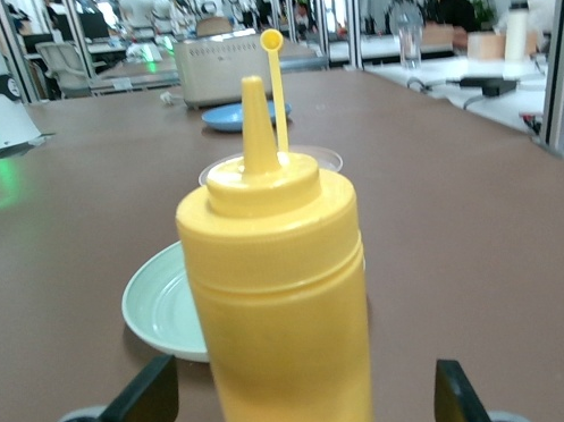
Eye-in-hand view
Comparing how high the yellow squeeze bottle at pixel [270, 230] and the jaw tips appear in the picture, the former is higher.
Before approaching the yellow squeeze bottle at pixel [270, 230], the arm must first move 0.4 inches left and 2.3 inches up.
